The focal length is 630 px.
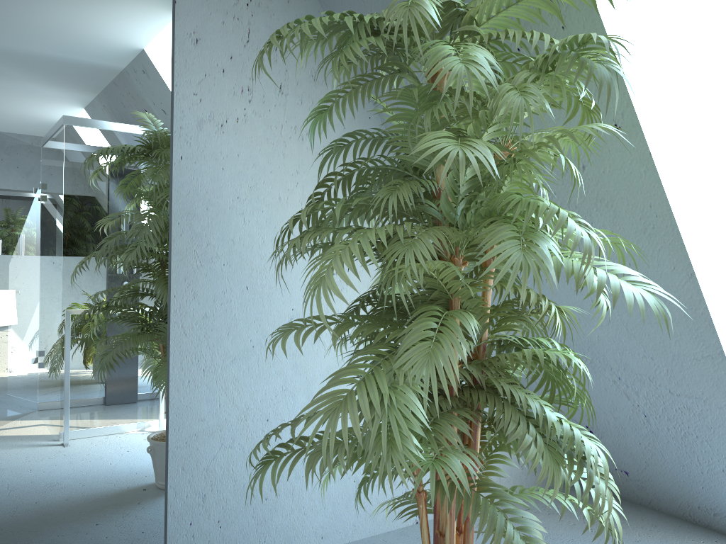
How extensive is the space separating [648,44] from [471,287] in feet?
3.49

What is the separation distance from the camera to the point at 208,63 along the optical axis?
228 cm

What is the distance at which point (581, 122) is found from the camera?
1615 mm

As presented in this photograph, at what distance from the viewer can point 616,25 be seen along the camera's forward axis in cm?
180

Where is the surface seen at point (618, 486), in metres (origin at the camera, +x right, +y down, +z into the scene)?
(1.29, 1.08, 3.18)

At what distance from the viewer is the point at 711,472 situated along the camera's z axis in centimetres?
261

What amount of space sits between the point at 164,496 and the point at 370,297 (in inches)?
45.3

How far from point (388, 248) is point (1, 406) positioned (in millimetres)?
1414

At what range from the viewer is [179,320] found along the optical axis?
2231 mm

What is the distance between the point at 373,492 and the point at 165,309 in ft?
4.01

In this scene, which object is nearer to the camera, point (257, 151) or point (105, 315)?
point (105, 315)

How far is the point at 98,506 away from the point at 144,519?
17 centimetres

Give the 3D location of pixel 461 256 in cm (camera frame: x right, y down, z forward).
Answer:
(23, -4, 146)

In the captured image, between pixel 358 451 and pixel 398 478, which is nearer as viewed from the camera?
pixel 358 451

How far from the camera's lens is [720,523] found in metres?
2.78

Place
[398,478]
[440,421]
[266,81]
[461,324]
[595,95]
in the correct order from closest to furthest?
[440,421], [461,324], [595,95], [266,81], [398,478]

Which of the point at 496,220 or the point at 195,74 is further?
the point at 195,74

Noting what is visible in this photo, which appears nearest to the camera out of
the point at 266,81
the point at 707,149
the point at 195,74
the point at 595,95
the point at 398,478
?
the point at 595,95

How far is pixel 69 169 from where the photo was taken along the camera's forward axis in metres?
2.04

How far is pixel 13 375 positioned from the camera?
1.95 m

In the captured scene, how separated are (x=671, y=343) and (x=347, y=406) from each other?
1638mm

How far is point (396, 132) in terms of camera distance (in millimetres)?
1484

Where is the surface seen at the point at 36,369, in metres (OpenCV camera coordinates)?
(-1.03, 0.31, 1.99)
